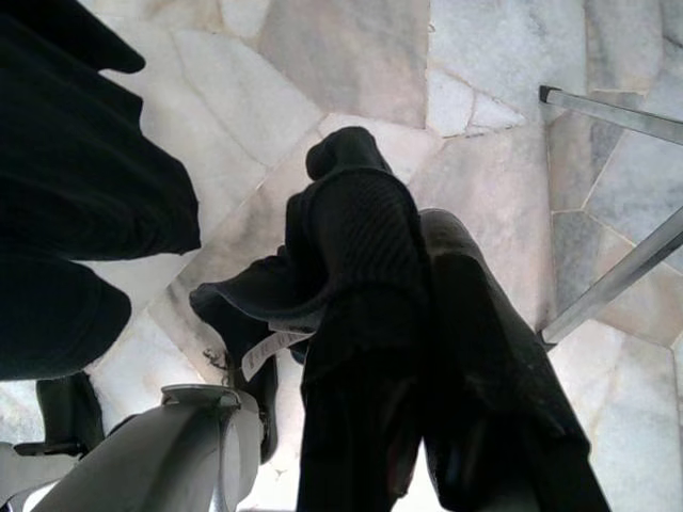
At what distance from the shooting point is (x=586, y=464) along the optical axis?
7.0 centimetres

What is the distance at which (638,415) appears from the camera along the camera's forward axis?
2.177ft

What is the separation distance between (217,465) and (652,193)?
2.456 ft

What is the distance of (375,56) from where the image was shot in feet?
2.22

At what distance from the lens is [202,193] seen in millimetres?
648

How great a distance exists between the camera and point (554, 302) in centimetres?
66.4

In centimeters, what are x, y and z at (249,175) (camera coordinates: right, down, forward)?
(-14.3, -11.7, 65.5)

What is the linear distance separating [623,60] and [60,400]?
100.5cm

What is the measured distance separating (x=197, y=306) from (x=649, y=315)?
2.256ft

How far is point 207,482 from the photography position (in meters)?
0.27

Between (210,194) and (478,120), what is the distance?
0.43 metres

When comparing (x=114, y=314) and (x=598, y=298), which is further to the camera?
(x=598, y=298)

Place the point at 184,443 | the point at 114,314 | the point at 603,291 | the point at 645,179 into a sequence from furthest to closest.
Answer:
the point at 645,179, the point at 603,291, the point at 184,443, the point at 114,314

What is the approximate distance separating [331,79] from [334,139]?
0.61 meters

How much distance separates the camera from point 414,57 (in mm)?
680

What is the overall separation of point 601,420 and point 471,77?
1.881 feet

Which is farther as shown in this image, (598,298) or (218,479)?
(598,298)

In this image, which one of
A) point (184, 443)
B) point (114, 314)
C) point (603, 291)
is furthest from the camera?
point (603, 291)

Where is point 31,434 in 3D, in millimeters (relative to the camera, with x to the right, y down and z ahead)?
(-434, 255, 596)

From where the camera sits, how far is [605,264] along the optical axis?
2.210 ft

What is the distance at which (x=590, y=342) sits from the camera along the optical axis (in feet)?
2.17

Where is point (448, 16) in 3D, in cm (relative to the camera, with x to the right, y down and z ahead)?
(17.1, -37.9, 68.7)
